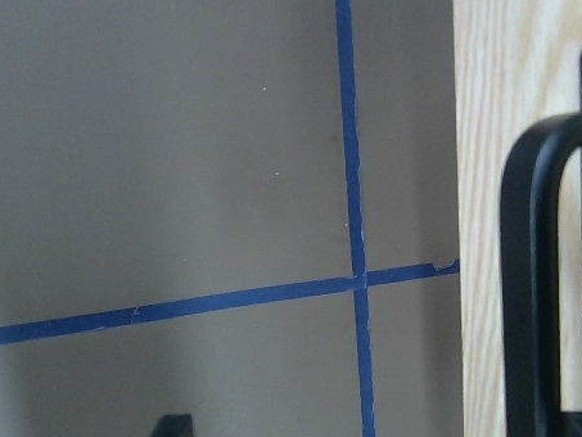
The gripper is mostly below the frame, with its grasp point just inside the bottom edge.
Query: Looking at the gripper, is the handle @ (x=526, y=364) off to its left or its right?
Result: Right
